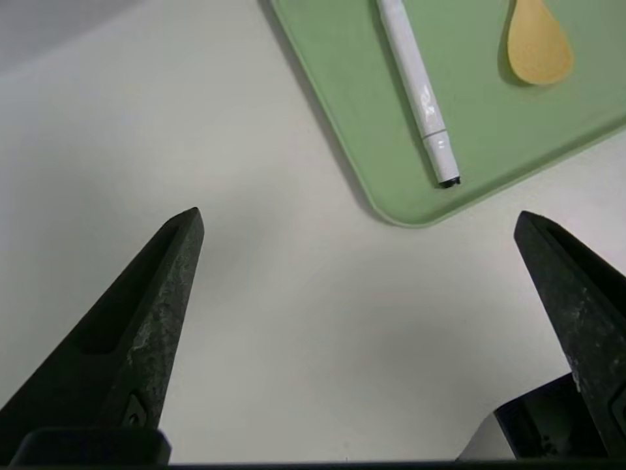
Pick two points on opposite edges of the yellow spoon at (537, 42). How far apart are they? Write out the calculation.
True span ≈ 4.1 cm
Edge pixels: (507, 42), (567, 42)
Span in the image = 567 − 507 = 60 px
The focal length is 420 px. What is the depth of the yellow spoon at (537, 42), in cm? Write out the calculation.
Depth = focal length × true span ÷ span in the image = 420 × 4.1 ÷ 60 = 28.7 cm
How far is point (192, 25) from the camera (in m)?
0.291
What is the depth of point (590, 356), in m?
0.087
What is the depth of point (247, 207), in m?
0.296
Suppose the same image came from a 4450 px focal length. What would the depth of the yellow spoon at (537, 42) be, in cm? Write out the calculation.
Depth = focal length × true span ÷ span in the image = 4450 × 4.1 ÷ 60 = 304.1 cm
